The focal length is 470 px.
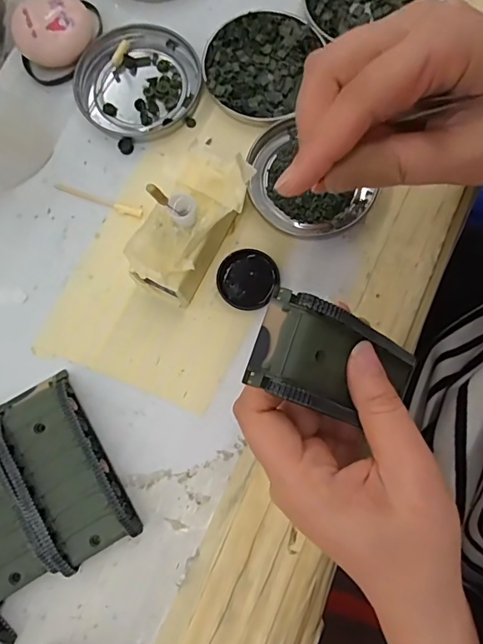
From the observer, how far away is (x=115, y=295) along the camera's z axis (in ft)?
0.931

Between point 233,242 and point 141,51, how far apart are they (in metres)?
0.146

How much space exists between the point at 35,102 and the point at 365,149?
23.8cm

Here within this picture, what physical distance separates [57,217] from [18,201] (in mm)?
28

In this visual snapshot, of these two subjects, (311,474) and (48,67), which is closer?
(311,474)

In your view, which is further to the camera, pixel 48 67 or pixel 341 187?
pixel 48 67

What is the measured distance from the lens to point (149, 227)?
0.837 feet

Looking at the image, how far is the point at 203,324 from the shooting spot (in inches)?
10.95

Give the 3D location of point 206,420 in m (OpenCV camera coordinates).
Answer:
(-0.019, 0.055, 0.267)

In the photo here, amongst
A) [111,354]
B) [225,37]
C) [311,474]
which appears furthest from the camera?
[225,37]

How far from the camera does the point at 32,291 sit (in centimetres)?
28.9

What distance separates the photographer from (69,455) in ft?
0.839

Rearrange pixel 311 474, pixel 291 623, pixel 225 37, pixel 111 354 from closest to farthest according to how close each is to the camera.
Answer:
1. pixel 311 474
2. pixel 291 623
3. pixel 111 354
4. pixel 225 37

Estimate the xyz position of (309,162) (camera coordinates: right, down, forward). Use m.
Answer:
(0.026, -0.061, 0.179)

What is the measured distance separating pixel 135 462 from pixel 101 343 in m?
0.071

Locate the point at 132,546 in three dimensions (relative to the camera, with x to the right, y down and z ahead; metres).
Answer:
(-0.057, 0.120, 0.255)

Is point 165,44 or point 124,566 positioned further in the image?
point 165,44

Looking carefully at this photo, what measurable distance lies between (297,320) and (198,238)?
0.088m

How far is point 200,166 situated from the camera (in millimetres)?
260

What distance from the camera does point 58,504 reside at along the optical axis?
25.2 cm

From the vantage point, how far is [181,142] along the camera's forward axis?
11.85 inches

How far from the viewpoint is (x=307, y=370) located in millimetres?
195

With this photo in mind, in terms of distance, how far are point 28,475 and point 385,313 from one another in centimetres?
21.5
